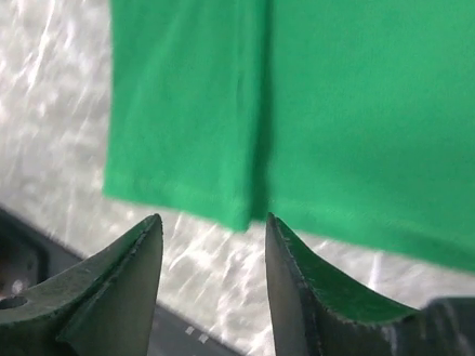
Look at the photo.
<question>Gripper aimed at the green cloth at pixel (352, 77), within 1 in? (yes/no)</question>
<answer>no</answer>
<question>Camera-to-green cloth range? Answer in inches.</question>
<answer>7.7</answer>
